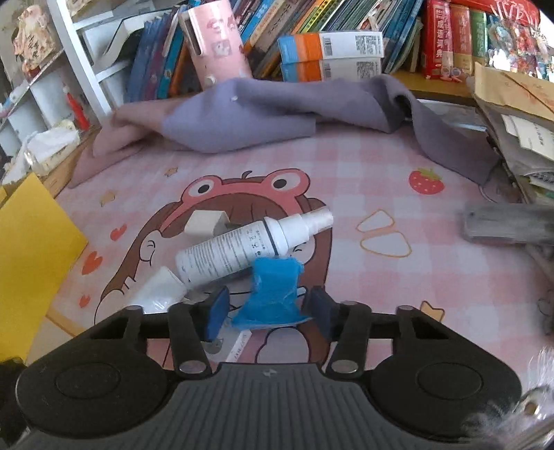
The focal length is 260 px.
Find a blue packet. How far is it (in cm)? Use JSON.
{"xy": [274, 294], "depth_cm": 13.5}
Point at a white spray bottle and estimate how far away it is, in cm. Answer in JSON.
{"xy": [242, 248], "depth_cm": 17.1}
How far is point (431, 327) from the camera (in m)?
0.07
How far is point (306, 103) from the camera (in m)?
0.28
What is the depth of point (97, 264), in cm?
23.6
